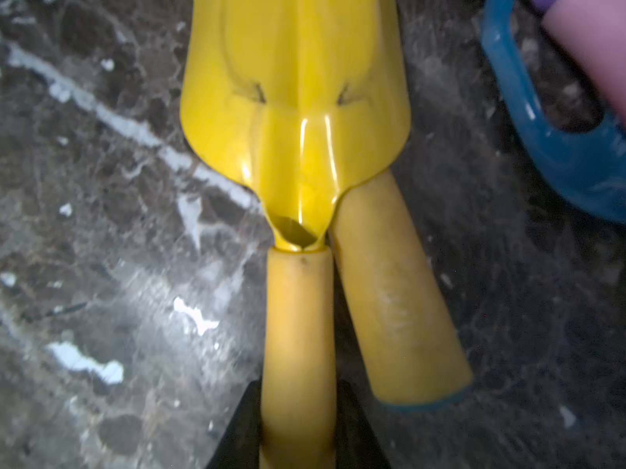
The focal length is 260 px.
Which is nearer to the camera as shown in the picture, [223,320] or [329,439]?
[329,439]

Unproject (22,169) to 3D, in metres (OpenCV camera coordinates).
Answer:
(-0.111, -0.023, 0.093)

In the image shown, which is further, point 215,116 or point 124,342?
point 124,342

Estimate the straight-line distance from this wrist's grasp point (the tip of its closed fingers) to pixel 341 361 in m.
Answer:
0.019

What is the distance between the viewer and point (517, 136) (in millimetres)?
103

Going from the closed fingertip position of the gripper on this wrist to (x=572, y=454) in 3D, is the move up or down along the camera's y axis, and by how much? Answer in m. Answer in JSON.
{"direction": "down", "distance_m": 0.024}

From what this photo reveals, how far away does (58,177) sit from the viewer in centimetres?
9.4

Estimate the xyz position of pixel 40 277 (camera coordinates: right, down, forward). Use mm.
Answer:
(-105, 15, 93)

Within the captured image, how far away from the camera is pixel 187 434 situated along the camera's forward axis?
95 mm

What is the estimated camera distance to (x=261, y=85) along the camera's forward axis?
66 millimetres

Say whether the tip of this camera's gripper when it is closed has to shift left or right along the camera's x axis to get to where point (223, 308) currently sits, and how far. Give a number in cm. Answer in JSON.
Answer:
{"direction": "left", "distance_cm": 2.8}

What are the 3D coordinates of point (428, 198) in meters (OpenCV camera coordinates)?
(0.042, -0.012, 0.101)

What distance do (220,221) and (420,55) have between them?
3.70 inches

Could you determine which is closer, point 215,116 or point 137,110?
point 215,116

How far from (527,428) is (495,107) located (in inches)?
4.40

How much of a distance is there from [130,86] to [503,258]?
152mm

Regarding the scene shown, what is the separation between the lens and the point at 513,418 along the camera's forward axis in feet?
0.334

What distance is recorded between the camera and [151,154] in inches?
3.77

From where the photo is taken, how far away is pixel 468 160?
102 mm

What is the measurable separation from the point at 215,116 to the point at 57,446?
13.1cm

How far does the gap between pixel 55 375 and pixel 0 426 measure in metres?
0.029

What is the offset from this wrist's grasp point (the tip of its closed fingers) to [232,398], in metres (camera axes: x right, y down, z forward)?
(-0.025, 0.005, 0.003)

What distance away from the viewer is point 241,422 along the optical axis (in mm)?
69

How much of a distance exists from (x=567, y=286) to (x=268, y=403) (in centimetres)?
11.4

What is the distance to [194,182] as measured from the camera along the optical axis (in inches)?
3.80
